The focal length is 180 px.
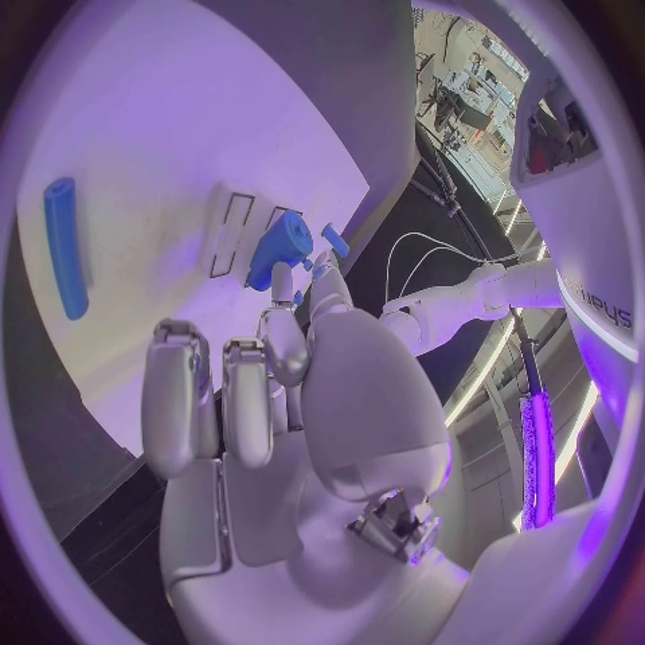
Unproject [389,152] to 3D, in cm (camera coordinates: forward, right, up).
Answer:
(24.5, 12.5, 23.3)

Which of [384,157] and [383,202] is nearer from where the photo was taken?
[384,157]

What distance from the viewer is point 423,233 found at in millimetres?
619

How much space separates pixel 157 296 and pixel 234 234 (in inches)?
2.47

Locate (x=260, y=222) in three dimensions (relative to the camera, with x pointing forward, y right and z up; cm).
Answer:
(12.2, -4.1, 5.8)

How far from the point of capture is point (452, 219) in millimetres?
556

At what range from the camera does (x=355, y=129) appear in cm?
14.6

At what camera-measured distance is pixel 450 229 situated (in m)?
0.567

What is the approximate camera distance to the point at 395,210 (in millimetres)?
629

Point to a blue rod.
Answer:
[63, 245]

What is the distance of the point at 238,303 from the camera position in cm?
18.9

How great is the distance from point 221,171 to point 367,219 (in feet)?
1.357

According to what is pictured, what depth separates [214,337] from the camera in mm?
187

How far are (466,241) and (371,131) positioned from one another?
629mm

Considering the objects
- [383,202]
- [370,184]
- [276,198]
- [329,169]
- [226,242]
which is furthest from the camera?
[383,202]

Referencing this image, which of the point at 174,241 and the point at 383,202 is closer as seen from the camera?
the point at 174,241

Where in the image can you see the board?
(149,149)

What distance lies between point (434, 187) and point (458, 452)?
3.005 m

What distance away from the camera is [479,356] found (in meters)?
2.298
